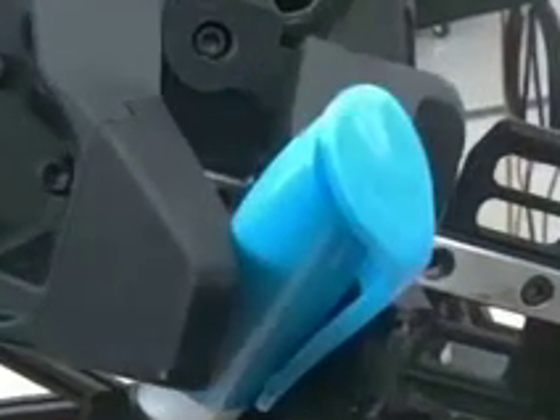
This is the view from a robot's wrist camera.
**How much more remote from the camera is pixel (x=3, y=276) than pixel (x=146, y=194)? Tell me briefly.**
Around 3.6cm deeper.

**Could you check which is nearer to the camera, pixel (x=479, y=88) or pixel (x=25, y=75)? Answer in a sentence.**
Pixel (x=25, y=75) is closer to the camera.

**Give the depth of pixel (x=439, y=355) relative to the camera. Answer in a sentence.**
The depth is 18.0cm.

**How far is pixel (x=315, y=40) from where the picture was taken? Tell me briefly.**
15.4cm from the camera.

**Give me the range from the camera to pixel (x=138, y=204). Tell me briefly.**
9.0cm or so.

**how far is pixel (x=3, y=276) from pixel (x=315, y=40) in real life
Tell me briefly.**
Straight line: 6.7cm.

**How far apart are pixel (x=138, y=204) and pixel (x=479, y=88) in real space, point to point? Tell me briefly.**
About 285.9cm, straight-line.

